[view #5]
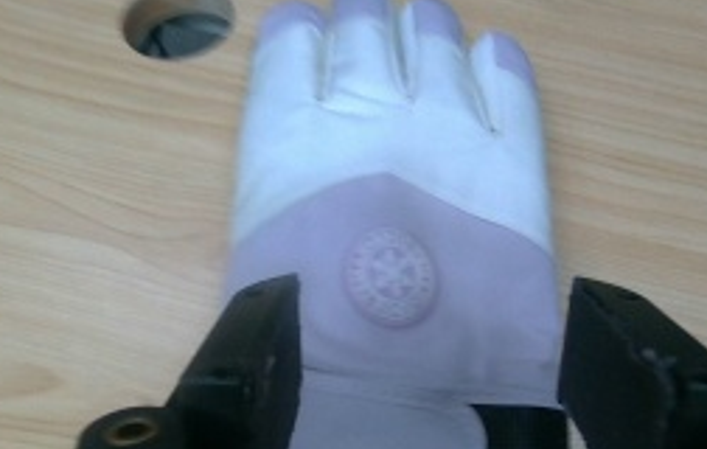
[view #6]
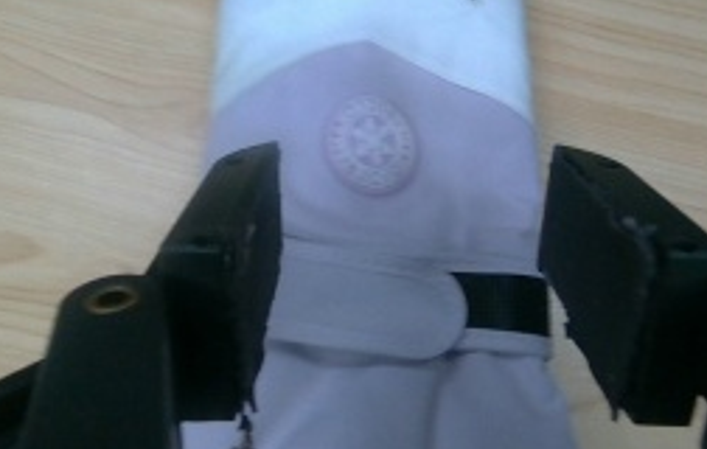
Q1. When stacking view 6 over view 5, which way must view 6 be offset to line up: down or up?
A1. Down.

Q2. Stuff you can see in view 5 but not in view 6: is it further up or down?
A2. Up.

